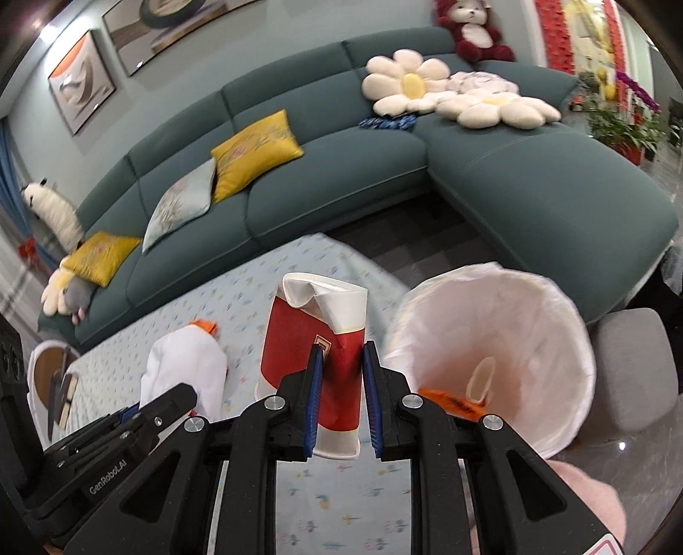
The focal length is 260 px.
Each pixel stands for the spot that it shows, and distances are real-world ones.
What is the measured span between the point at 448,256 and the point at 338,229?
1.740 ft

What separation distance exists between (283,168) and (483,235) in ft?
2.449

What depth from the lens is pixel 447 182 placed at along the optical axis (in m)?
0.735

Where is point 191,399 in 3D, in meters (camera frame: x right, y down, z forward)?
(-0.096, 0.071, 0.137)

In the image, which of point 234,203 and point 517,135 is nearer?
point 517,135

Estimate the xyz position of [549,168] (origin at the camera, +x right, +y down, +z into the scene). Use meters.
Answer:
(0.535, -0.309, 0.480)

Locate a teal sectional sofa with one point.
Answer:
(342, 179)

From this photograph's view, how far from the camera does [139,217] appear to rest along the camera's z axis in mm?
1212

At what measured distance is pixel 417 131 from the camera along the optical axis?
887 mm

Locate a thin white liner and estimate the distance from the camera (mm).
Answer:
[504,342], 372 mm

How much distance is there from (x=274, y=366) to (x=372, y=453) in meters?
0.180

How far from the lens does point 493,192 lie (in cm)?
54.8

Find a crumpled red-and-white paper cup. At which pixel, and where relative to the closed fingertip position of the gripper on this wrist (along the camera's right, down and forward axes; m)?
(318, 337), offset (-0.013, -0.012, -0.004)

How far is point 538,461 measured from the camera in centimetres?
4.5

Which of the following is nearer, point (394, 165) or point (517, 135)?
point (517, 135)

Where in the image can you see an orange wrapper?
[453,401]

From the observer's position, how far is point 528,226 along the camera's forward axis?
46.0 cm

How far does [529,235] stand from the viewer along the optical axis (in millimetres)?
459

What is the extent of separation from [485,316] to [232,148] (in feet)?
3.907

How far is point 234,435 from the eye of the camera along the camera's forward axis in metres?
0.061

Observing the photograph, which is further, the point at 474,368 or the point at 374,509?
the point at 474,368
